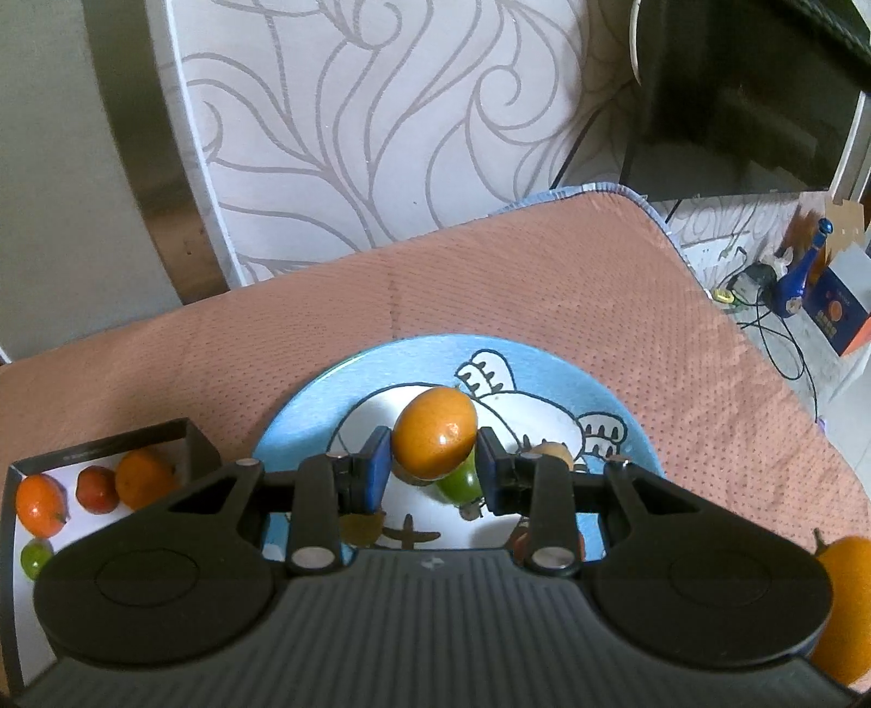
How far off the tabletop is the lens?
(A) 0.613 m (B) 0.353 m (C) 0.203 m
C
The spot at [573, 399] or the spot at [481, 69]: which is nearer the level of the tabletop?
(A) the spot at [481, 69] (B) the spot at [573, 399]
B
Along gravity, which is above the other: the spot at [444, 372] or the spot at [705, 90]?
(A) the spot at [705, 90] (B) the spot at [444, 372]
A
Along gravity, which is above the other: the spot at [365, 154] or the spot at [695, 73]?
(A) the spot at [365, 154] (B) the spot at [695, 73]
B
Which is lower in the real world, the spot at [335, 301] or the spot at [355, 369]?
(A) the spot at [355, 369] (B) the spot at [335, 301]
B
